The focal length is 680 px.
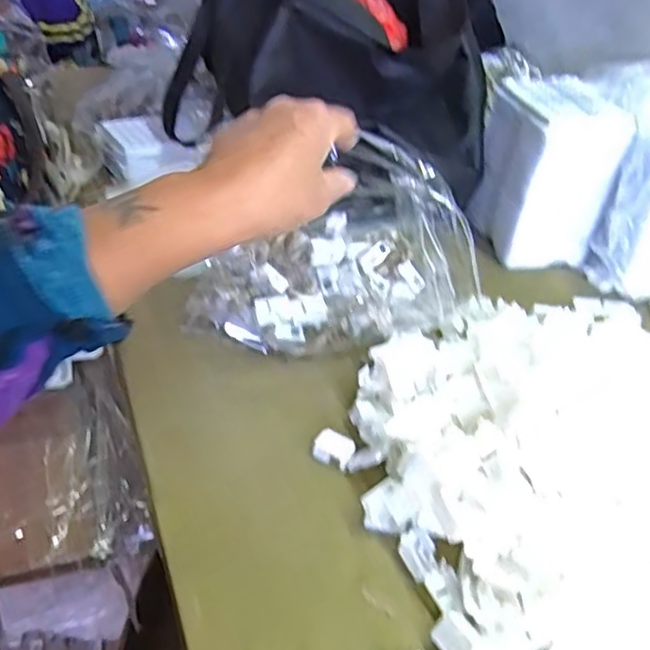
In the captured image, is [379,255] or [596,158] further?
[596,158]

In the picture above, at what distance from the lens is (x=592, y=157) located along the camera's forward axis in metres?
0.654

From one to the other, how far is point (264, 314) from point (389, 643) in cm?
25.1

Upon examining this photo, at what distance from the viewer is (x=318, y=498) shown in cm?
43.9

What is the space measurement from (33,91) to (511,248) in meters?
0.772

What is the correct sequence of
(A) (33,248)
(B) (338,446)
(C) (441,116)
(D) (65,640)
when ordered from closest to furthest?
(A) (33,248) < (B) (338,446) < (C) (441,116) < (D) (65,640)

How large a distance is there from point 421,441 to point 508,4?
0.867 meters

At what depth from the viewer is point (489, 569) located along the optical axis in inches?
14.58

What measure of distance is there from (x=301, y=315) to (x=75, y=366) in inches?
7.20

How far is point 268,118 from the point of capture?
1.308ft

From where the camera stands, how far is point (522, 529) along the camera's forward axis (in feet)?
1.238

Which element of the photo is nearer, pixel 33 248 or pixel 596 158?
pixel 33 248

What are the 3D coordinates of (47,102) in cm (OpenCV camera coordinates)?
(-43.4, -34.8, 106.0)

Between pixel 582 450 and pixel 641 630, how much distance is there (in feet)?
0.356

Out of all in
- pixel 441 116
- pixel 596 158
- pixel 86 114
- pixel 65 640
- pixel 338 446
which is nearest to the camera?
pixel 338 446

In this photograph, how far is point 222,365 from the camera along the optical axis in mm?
545

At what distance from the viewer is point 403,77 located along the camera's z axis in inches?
28.04

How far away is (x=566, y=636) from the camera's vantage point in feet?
1.127

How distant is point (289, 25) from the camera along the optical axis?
0.653 meters

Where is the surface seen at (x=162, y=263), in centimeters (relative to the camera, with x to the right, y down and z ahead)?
(-8.7, -3.3, 36.2)

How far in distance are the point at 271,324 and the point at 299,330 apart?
2.4 cm

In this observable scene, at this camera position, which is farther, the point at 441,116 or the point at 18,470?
the point at 441,116

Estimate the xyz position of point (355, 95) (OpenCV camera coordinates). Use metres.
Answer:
(0.035, -0.264, 0.780)
